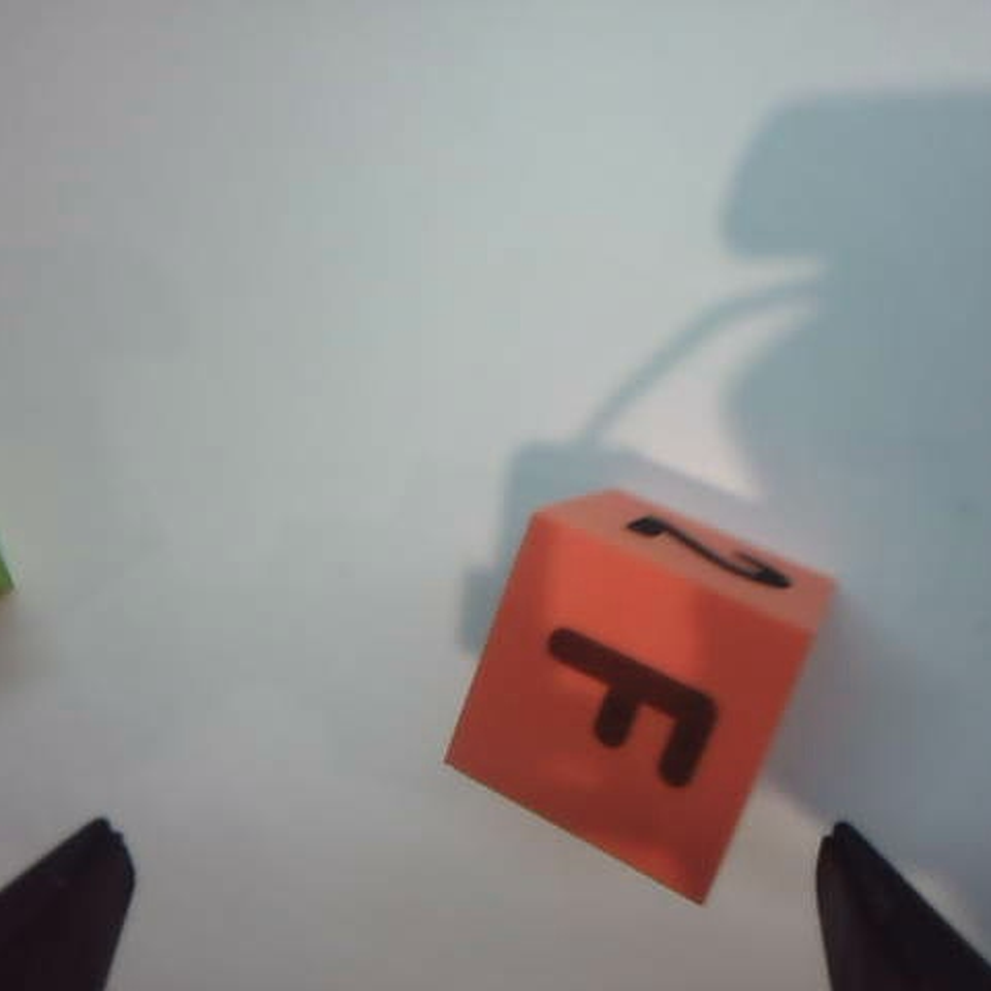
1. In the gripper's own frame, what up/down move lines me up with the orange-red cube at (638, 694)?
down 2.8 cm
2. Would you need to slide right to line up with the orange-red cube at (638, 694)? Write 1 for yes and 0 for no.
1
